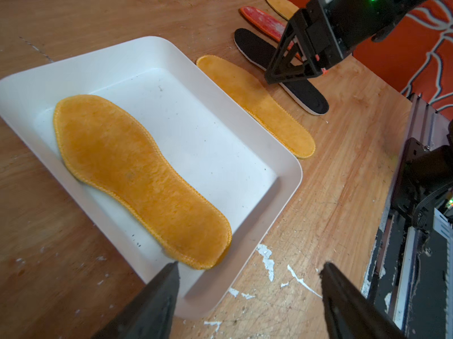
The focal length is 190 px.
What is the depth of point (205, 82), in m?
0.257
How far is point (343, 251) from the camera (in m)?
0.246
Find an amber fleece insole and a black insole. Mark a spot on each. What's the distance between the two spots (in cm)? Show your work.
Amber fleece insole: at (111, 154), depth ≈ 19.7 cm
Black insole: at (256, 48), depth ≈ 38.7 cm
Difference across the image ≈ 26.5 cm
Depth difference = 38.7 - 19.7 = 19.0 cm
Straight-line distance = √(difference across the image² + depth difference²) = √(26.5² + 19.0²) = 32.6 cm
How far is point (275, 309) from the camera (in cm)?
19.3
